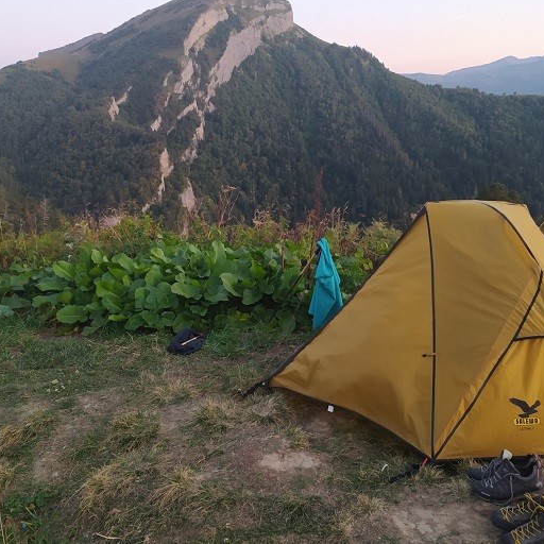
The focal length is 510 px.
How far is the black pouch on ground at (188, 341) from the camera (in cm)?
477.0
